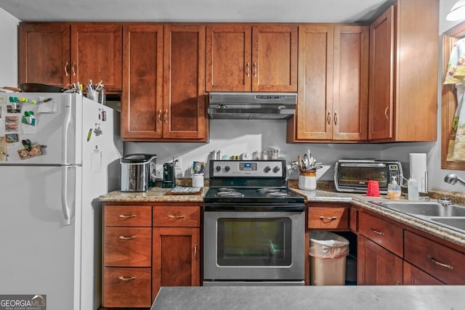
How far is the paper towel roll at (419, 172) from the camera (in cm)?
200.4
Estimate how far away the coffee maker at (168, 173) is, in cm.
245.1
